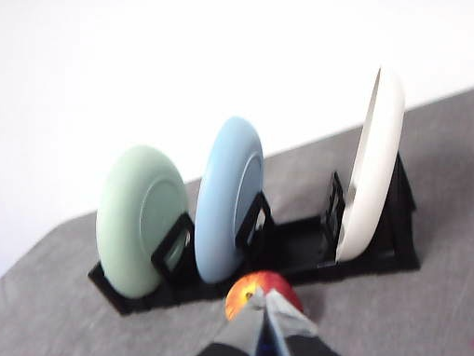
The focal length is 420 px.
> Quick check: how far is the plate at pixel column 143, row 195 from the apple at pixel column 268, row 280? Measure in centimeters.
approx. 19.8 centimeters
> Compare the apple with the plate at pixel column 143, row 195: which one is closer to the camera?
the apple
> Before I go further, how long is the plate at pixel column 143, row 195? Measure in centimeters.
approx. 17.4 centimeters
